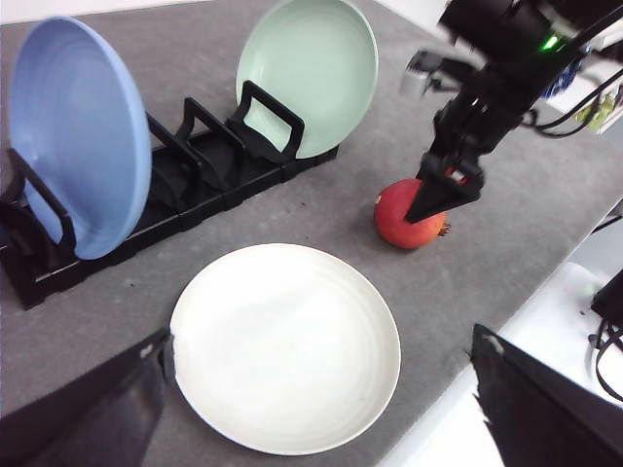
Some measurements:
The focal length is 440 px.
Depth estimate for the point at (489,361), please. [cm]
11.0 cm.

please estimate depth for the point at (347,419)
[cm]
36.8 cm.

Next, the distance between the point at (347,419) and the point at (245,92). [cm]
41.1 cm.

Need depth of the point at (290,412) from the camera. [cm]
36.8 cm.

Which is farther away in this picture, the point at (199,213) or the point at (529,38)?
The point at (199,213).

Is the separation between the point at (562,192) and the camera under 100 cm? Reply YES or NO.
YES.

Work out how far the point at (245,92) is from the camera's viewpoint. [cm]
57.2 cm.

How far off is the point at (562,192) from the point at (529,38) in cm?
40.9 cm.

